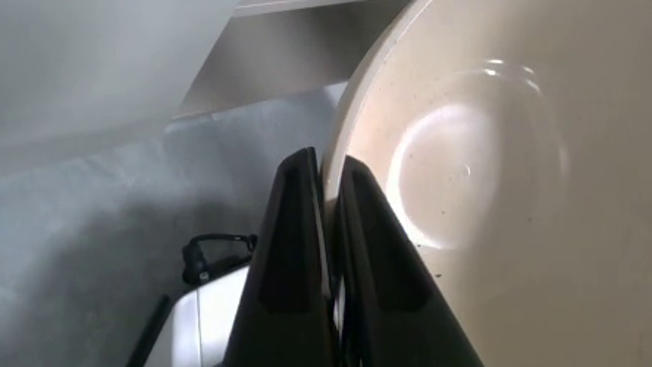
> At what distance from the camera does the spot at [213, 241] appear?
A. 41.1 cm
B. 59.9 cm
B. 59.9 cm
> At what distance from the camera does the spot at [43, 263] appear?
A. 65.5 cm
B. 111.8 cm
A. 65.5 cm
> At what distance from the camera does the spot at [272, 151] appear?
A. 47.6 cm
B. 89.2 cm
B. 89.2 cm
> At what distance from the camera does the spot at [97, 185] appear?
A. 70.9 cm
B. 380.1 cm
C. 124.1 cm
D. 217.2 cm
A. 70.9 cm
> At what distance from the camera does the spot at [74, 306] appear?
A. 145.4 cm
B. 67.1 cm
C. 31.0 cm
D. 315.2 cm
B. 67.1 cm
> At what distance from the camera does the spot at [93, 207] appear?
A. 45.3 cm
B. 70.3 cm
B. 70.3 cm
